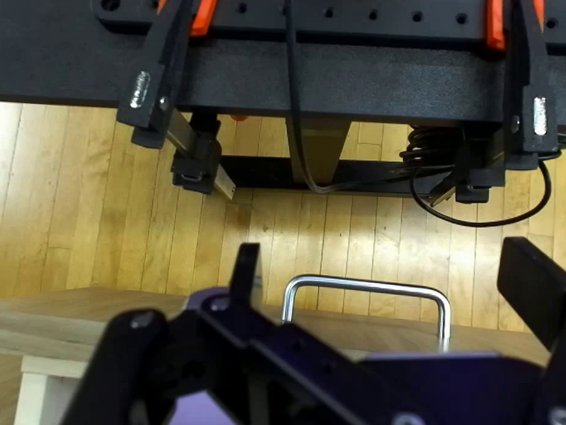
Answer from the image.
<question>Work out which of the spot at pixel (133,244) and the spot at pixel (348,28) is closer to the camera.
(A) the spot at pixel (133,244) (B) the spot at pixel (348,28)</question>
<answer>B</answer>
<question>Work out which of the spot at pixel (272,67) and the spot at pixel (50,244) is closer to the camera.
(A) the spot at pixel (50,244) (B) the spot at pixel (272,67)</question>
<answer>B</answer>
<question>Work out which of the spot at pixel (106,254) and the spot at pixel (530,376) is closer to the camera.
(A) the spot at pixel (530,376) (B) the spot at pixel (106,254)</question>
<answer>A</answer>
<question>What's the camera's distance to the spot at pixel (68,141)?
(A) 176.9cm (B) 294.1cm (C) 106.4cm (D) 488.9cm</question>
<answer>C</answer>
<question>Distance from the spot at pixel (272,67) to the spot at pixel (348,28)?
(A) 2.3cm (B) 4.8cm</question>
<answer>B</answer>
